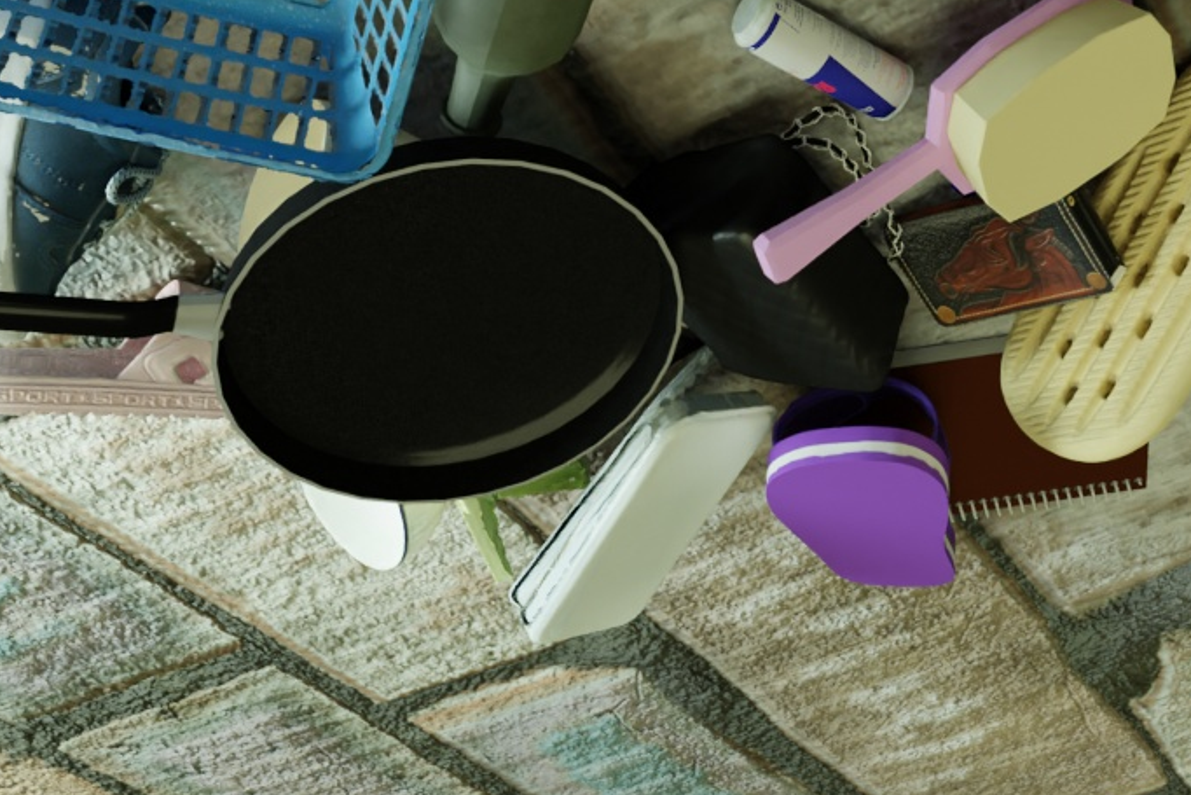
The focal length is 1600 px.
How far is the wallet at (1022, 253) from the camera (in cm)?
87.1
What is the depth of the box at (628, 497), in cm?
95.7
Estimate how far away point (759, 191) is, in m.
0.817
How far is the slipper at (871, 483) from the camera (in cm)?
99.0
